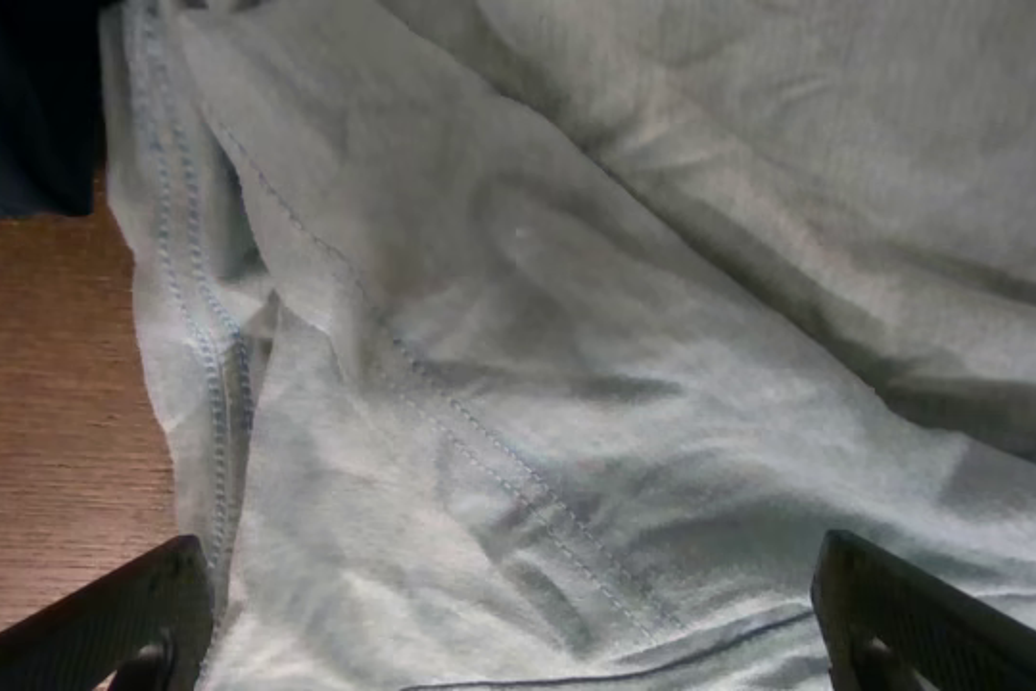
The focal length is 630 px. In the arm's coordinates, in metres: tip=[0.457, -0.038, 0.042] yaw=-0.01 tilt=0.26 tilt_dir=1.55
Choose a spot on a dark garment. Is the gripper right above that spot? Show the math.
Dark garment: at (2, 102)
Going straight down, the gripper lands at: (513, 465)
Error right in the image ≈ -0.083 m
Error up in the image ≈ 0.070 m
Image right, in the arm's axes = (cos(yaw), sin(yaw)) = (cos(-0.01), sin(-0.01)) = (1.000, -0.010)
Image up, in the arm's axes = (-sin(yaw), cos(yaw)) = (0.010, 1.000)
Move = error right · image right + error up · image up = -0.083 · (1.000, -0.010) + 0.070 · (0.010, 1.000) = (-0.082, 0.071) m
New position = tip + move = (0.457, -0.038) + (-0.082, 0.071) = (0.375, 0.033) m
Length of the move = √((-0.082)² + 0.071²) = 0.108 m
Lined up (within 0.02 m)? 0.108 ≥ 0.02, so no
